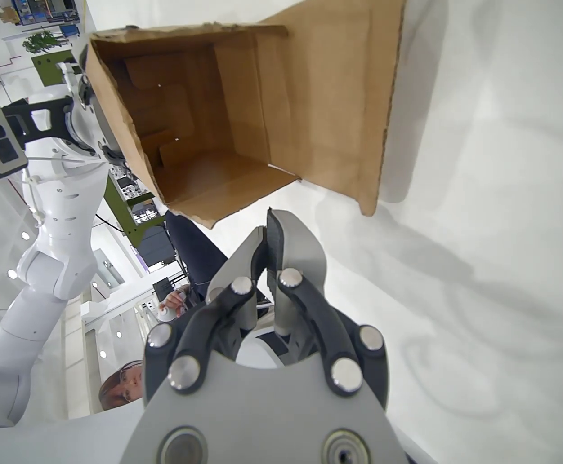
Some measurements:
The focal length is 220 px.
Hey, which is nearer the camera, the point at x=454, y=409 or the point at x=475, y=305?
point at x=475, y=305
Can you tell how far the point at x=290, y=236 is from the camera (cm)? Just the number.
9.8
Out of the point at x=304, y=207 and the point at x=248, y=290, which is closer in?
point at x=248, y=290
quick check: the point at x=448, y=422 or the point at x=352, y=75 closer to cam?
point at x=352, y=75
